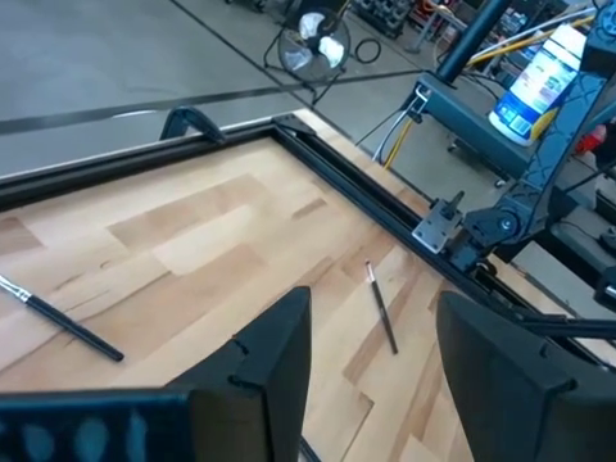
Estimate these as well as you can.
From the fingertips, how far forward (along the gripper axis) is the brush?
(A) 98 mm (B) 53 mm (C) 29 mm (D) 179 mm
(D)
